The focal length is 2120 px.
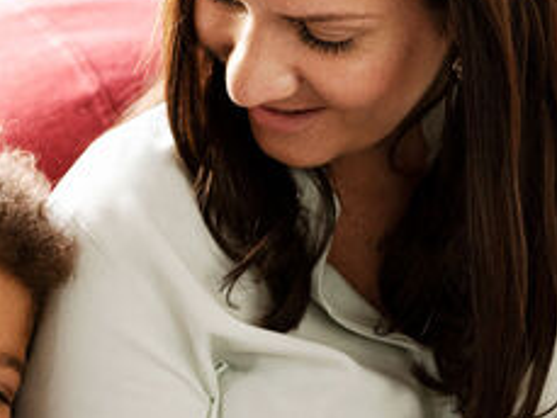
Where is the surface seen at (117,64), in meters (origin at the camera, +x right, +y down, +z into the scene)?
(-0.10, -0.09, 1.38)

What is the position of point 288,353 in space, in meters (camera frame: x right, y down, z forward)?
(0.00, 0.08, 1.13)

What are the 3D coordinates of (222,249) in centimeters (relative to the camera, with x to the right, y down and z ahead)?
(-3, 2, 113)

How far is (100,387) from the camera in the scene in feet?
3.51

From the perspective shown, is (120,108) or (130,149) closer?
(130,149)

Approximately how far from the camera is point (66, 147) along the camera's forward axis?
4.31 ft

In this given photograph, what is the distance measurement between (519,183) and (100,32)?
16.6 inches

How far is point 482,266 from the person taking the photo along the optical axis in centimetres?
110

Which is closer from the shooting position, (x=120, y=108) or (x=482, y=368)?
(x=482, y=368)

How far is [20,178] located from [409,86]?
209 mm

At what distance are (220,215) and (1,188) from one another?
0.12 metres

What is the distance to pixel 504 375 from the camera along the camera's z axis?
1.11m

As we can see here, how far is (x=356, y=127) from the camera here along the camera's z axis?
110 centimetres

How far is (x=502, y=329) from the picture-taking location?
1.11 meters

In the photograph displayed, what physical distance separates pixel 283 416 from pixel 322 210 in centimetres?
12

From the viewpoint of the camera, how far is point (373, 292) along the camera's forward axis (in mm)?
1172

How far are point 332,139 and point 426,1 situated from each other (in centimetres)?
8

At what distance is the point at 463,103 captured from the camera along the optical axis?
1106 mm

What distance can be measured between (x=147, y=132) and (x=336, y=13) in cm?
15

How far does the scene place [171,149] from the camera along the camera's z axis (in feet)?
3.74
